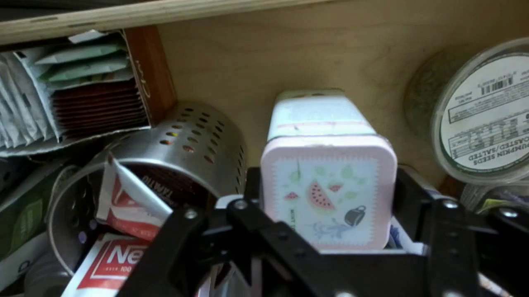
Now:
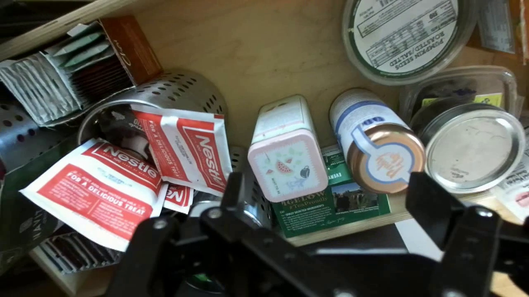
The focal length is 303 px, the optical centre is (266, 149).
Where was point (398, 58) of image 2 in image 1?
[480, 153]
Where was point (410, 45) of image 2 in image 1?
[496, 141]
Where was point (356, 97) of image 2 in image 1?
hidden
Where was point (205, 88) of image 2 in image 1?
[235, 138]
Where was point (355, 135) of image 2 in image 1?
hidden
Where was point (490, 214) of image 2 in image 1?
on the gripper
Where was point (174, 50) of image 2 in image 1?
[198, 79]
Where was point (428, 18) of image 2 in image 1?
[524, 117]
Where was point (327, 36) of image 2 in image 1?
[386, 102]
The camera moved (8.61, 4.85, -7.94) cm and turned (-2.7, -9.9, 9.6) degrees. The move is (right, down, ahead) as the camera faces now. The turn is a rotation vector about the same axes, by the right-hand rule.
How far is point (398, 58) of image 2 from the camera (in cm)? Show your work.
Match in image 1: (480, 153)
Lens distortion: small
Corrected for the turn = (480, 153) rotated by (2.7, 9.9, -9.6) degrees = (567, 92)
Shift in x = 567 - 398 = 169 px
Pixels from centre = 567 - 266 = 301 px
Depth = (focal length × move right - pixels from centre × move ahead) / shift = (303 × 8.61 - 301 × (-7.94)) / 169 = (2608.83 - (-2389.94)) / 169 = 4998.77 / 169 = 29.6 cm
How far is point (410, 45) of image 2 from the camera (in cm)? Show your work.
Match in image 1: (496, 141)
Lens distortion: small
Corrected for the turn = (496, 141) rotated by (2.7, 9.9, -9.6) degrees = (587, 74)
Shift in x = 587 - 410 = 177 px
Pixels from centre = 587 - 266 = 321 px
Depth = (focal length × move right - pixels from centre × move ahead) / shift = (303 × 8.61 - 321 × (-7.94)) / 177 = (2608.83 - (-2548.74)) / 177 = 5157.57 / 177 = 29.1 cm
